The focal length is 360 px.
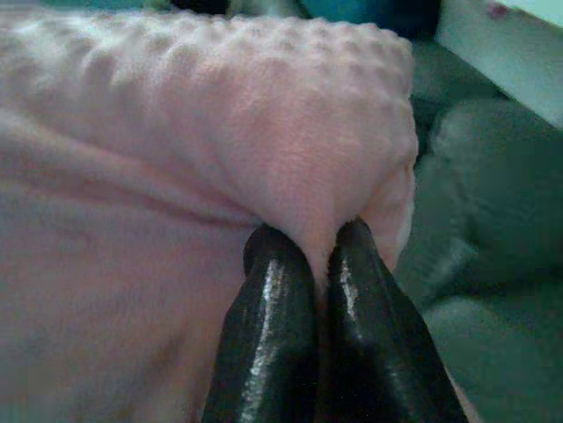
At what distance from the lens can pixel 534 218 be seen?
0.418 m

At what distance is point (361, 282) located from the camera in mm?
65

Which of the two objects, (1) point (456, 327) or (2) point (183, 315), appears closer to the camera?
(2) point (183, 315)

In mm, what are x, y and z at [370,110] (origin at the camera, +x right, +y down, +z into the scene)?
(26, -28, 101)

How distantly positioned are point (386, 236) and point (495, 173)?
1.328 ft

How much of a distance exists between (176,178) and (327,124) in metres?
0.043

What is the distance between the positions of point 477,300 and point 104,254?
1.633 feet

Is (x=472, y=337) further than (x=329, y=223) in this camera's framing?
Yes

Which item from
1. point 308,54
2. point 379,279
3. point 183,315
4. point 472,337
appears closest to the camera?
point 379,279

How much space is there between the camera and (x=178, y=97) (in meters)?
0.091

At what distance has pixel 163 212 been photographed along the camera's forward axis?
10.0 cm

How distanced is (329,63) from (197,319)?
0.277ft

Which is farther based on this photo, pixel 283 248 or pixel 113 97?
pixel 113 97

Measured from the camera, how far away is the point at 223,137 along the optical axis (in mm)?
85

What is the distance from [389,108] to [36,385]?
0.119m

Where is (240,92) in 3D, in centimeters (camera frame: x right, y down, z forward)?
(-0.9, -2.8, 8.6)

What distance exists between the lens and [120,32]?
0.377 ft

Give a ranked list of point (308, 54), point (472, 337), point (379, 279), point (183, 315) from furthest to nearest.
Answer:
point (472, 337) → point (308, 54) → point (183, 315) → point (379, 279)

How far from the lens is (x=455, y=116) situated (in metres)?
0.516

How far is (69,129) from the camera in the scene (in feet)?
0.331

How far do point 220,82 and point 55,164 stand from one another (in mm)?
51

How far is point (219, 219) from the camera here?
0.323 feet

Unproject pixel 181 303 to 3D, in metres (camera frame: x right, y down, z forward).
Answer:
(-0.026, 0.025, 0.094)
